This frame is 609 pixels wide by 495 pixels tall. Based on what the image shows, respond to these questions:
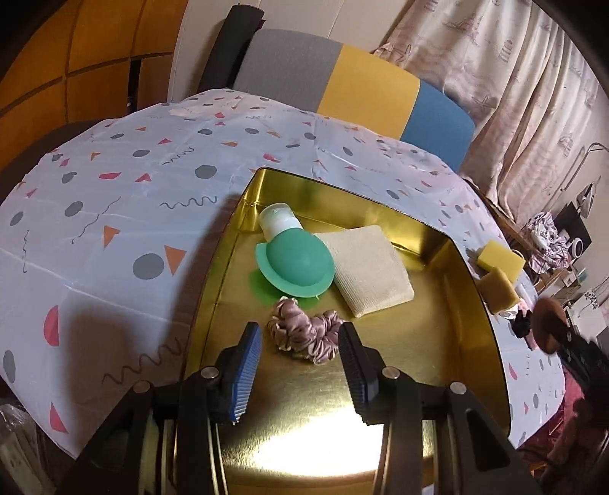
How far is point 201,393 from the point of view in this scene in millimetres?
63

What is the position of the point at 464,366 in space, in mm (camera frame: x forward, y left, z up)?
(205, -194, -117)

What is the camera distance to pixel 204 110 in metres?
0.479

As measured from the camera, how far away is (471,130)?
79.4 cm

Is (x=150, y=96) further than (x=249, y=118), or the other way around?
(x=150, y=96)

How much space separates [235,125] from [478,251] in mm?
640

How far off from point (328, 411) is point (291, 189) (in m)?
0.220

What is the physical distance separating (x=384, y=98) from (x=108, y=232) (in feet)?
3.420

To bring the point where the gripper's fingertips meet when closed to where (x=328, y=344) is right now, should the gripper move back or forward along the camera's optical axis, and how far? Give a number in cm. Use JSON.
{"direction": "forward", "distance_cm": 3.5}

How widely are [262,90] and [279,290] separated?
3.107ft

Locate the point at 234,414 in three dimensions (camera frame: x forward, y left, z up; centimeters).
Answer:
(6.2, 2.1, -4.8)

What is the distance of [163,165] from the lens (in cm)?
27.5

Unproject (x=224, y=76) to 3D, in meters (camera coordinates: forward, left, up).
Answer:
(0.759, 0.337, 0.854)

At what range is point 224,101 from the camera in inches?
22.25

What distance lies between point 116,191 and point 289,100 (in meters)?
0.840

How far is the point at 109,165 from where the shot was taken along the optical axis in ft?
0.811

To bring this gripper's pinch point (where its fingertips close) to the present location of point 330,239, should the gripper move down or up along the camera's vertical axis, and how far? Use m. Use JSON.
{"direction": "up", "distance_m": 0.062}

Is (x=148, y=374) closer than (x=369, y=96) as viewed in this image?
Yes

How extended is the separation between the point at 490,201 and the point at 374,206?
1.192 meters

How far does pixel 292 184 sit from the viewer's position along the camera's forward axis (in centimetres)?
24.6

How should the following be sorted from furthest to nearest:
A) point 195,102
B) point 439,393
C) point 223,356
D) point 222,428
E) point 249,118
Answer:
point 195,102 → point 249,118 → point 222,428 → point 223,356 → point 439,393

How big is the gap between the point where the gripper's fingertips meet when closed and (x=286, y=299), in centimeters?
3.7

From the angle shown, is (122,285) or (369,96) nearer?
(122,285)

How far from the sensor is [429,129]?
0.809 metres

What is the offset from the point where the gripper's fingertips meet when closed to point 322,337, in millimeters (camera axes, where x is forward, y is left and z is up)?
(39, -18, -19)

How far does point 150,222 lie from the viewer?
0.210 metres

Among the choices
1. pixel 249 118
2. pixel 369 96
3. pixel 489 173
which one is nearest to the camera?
pixel 249 118
